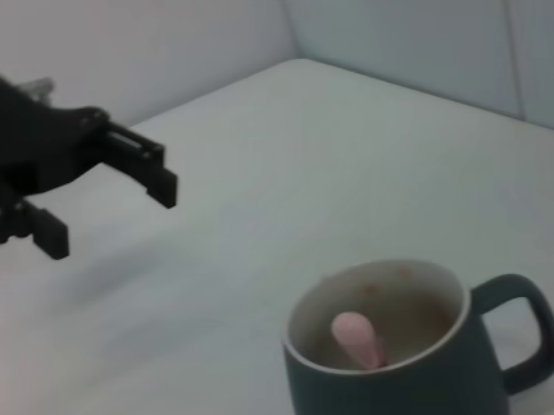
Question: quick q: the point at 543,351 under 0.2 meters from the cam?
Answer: nope

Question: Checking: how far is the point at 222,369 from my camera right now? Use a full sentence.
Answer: The point at 222,369 has a depth from the camera of 0.481 meters.

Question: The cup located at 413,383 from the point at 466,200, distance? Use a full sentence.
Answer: Measured point to point, the cup located at 413,383 and the point at 466,200 are 0.277 meters apart.

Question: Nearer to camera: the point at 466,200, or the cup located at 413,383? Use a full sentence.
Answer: Between the point at 466,200 and the cup located at 413,383, the one that comes first in depth is the cup located at 413,383.

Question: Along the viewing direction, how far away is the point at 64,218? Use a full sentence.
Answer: Judging by eye, the point at 64,218 is 0.764 meters from the camera.

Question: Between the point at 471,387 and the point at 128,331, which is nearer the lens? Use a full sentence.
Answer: The nearer to the camera, of the point at 128,331 and the point at 471,387, is the point at 471,387.

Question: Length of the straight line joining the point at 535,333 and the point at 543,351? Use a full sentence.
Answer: The actual distance between the point at 535,333 and the point at 543,351 is close to 0.052 meters.

